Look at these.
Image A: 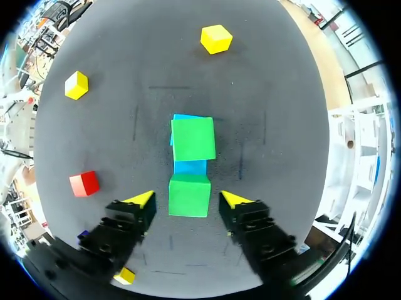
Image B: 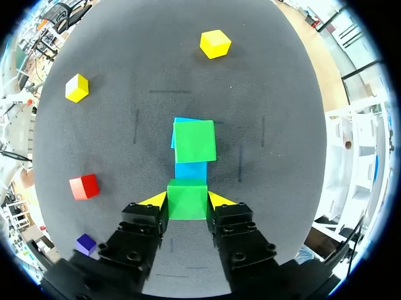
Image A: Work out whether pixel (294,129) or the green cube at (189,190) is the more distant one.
pixel (294,129)

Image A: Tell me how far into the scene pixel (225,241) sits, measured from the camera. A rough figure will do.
0.15 metres

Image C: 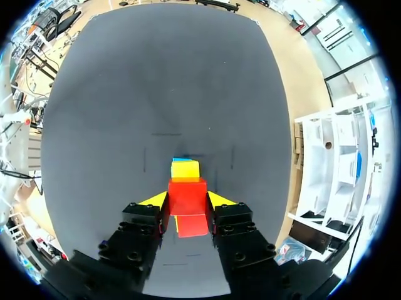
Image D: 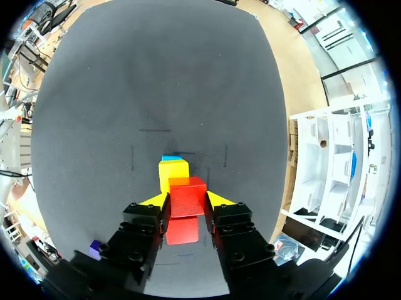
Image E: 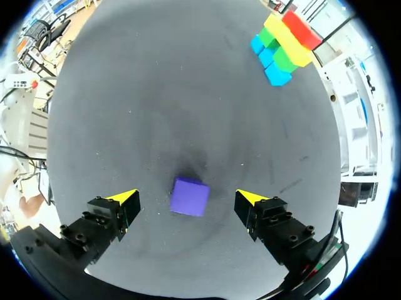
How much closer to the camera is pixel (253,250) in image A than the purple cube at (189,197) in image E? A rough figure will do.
0.06 metres

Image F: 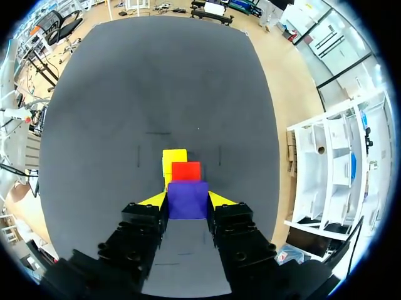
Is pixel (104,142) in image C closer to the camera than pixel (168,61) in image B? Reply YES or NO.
NO

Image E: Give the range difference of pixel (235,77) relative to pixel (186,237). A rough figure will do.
0.03 metres

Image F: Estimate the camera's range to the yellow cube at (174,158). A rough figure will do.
0.16 metres

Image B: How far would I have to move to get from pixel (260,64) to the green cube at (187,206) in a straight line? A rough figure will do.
0.21 metres

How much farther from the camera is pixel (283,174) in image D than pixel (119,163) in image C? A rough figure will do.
0.05 metres

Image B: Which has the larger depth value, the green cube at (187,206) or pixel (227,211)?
the green cube at (187,206)

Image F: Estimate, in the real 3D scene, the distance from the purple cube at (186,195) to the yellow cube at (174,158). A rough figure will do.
0.07 metres

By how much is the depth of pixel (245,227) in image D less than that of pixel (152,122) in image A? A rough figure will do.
0.08 metres

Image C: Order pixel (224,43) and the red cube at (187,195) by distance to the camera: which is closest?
the red cube at (187,195)

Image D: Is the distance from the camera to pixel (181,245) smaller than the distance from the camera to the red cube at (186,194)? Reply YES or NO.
NO

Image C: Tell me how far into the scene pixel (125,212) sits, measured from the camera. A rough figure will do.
0.07 metres

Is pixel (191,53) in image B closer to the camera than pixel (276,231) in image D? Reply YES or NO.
YES

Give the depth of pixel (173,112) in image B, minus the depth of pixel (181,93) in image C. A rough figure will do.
-0.09 metres

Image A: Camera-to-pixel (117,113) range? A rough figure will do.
0.15 metres

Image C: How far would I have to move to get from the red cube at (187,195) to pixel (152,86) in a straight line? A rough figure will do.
0.22 metres

